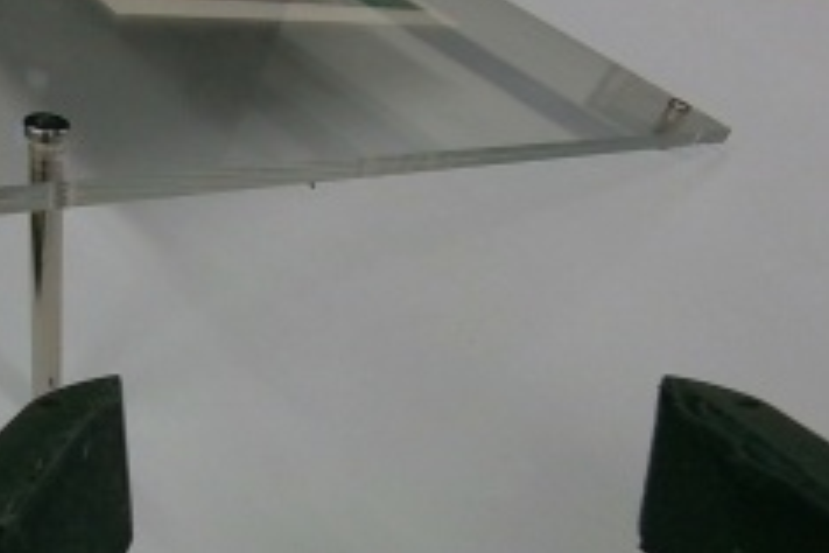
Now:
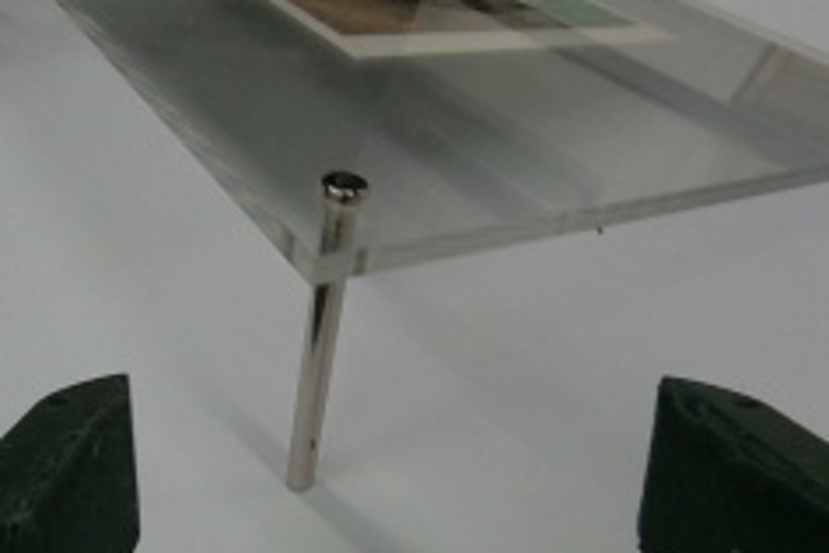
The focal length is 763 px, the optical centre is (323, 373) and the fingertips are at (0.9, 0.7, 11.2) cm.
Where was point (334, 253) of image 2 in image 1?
[32, 189]
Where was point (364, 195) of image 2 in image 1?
[65, 136]
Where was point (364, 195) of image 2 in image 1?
[65, 136]
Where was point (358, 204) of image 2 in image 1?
[59, 144]
